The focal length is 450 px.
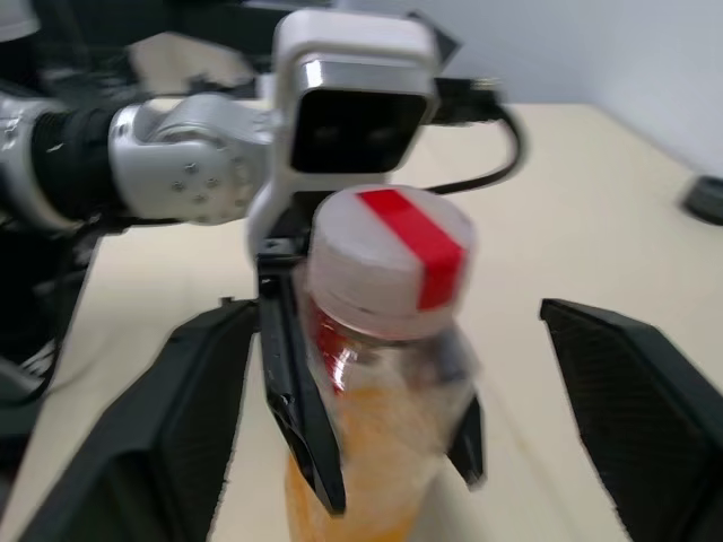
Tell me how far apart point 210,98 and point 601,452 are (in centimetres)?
22.8

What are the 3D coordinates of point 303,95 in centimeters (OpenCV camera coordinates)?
(-1.4, -5.1, 12.8)

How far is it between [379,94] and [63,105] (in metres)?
0.201

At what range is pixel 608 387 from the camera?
77 mm

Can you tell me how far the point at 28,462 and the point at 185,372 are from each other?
0.825ft

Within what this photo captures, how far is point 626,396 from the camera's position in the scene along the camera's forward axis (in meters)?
0.072

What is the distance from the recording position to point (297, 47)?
128mm

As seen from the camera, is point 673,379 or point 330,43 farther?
point 330,43

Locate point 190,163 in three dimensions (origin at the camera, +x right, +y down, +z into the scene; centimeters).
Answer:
(-8.0, -5.3, 22.0)

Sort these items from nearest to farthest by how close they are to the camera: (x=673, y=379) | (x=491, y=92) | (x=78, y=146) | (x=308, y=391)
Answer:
(x=673, y=379)
(x=308, y=391)
(x=491, y=92)
(x=78, y=146)

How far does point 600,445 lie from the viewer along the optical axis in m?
0.079

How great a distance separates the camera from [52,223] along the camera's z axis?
0.809 feet

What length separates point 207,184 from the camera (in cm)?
22.7

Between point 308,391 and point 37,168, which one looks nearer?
point 308,391

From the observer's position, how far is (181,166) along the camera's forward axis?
220 millimetres

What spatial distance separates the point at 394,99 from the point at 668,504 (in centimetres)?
11.6

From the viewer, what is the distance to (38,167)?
22.7cm
